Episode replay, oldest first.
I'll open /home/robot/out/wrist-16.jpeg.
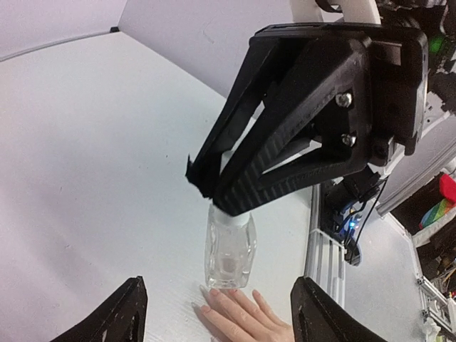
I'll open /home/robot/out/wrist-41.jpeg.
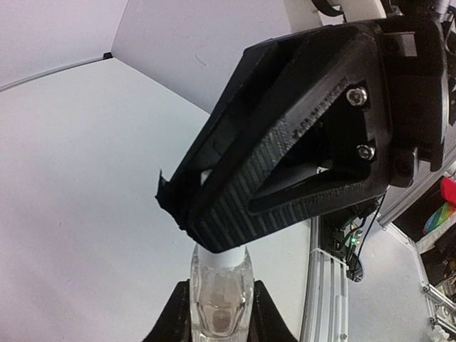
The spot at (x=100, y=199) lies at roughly 31.6 centimetres from the camera.
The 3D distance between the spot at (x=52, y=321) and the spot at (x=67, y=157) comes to 24.7 centimetres.
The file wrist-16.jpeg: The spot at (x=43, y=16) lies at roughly 37.9 centimetres from the camera.
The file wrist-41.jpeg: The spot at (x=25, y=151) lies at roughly 29.6 centimetres from the camera.
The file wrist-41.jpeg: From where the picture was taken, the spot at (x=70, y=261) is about 23.4 centimetres away.
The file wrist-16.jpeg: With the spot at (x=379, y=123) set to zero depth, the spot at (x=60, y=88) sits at 26.9 centimetres.
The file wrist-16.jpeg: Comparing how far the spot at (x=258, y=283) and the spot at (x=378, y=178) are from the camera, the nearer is the spot at (x=258, y=283).
